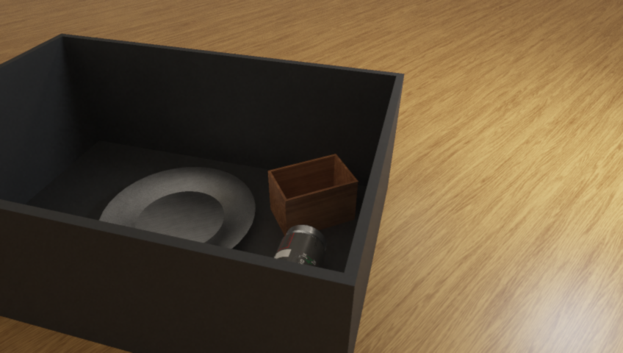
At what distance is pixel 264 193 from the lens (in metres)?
0.766

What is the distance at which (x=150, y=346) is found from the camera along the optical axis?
20.14 inches

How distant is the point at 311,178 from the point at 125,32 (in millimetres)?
984

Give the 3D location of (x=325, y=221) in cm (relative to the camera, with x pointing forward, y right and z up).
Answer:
(69.0, 2.1, -7.1)

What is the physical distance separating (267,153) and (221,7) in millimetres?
990

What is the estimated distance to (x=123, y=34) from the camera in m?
1.361

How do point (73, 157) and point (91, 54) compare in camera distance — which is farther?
point (73, 157)

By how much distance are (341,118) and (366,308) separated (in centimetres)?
30.0

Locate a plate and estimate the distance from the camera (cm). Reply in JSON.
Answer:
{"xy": [186, 206], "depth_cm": 73.4}

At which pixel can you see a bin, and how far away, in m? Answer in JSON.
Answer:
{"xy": [315, 204], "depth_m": 0.658}

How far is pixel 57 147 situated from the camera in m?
0.791

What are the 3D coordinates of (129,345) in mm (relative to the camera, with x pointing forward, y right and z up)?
(524, -218, -202)

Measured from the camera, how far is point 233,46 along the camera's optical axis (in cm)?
129.1

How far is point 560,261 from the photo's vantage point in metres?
0.653

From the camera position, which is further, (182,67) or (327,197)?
(182,67)

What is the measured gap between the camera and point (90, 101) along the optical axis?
2.737 ft

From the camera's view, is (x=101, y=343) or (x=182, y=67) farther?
(x=182, y=67)

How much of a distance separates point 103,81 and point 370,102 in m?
0.488

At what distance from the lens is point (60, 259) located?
0.444 m
